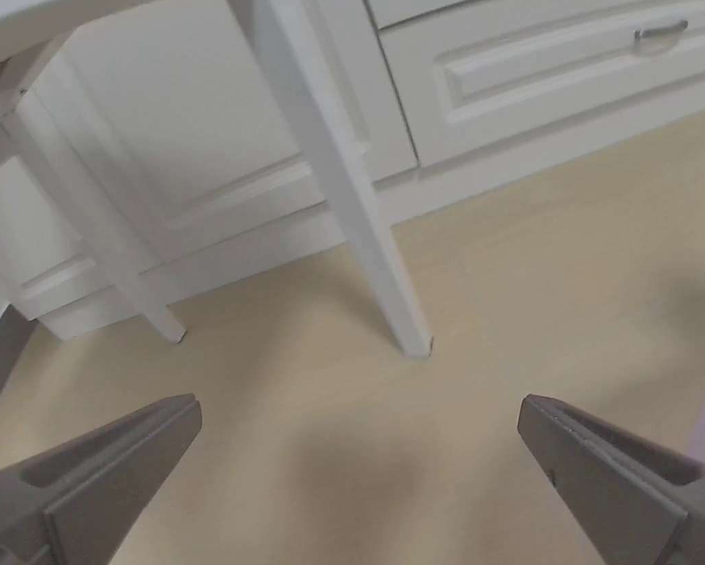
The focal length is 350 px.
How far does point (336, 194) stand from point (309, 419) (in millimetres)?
240

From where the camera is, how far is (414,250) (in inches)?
18.36

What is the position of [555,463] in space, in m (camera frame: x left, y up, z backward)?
(-0.050, -0.047, -0.078)

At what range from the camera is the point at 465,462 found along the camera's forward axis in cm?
27.5

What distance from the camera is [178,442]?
0.090m

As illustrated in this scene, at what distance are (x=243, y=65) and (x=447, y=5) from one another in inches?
9.09

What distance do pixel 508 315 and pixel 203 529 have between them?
374 millimetres

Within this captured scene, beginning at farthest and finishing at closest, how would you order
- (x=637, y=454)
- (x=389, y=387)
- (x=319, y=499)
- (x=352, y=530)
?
(x=389, y=387)
(x=319, y=499)
(x=352, y=530)
(x=637, y=454)

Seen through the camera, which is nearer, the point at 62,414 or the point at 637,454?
the point at 637,454

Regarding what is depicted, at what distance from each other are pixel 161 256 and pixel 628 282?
0.608m

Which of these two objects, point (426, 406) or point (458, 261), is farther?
point (458, 261)

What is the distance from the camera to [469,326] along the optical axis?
14.20 inches

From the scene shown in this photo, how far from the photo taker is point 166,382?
461 millimetres

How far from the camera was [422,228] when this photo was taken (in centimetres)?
49.0

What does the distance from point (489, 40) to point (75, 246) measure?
65.1cm

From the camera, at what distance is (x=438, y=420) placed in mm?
308

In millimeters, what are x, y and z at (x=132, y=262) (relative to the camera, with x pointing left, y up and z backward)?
(344, 24, -499)

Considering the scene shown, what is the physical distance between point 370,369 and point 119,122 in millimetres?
409

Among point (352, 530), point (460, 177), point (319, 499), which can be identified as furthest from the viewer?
point (460, 177)

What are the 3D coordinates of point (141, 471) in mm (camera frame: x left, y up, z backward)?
(49, -46, -72)

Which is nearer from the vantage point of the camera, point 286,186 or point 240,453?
point 240,453

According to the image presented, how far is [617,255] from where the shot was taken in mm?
338

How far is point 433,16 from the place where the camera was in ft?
1.008
